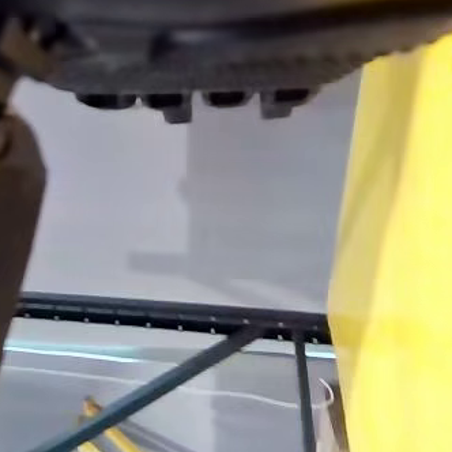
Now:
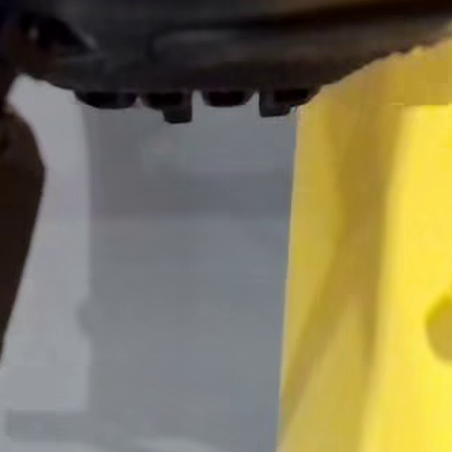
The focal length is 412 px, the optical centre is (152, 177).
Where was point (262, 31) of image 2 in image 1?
on the gripper
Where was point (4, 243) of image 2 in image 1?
on the gripper
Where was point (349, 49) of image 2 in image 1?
on the gripper
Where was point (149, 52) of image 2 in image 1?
on the gripper
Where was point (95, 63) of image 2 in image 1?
on the gripper
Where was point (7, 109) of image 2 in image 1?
on the gripper
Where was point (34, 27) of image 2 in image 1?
on the gripper
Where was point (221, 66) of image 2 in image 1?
on the gripper
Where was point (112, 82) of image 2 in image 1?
on the gripper
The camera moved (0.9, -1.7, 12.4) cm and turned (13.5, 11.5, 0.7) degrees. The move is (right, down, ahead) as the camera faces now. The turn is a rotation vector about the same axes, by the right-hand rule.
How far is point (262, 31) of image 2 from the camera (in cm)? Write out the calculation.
Match in image 1: it moves with the camera, so can't triangulate
Estimated depth ≈ 5.7 cm
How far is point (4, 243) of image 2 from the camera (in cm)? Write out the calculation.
Match in image 1: it moves with the camera, so can't triangulate
Estimated depth ≈ 6.2 cm
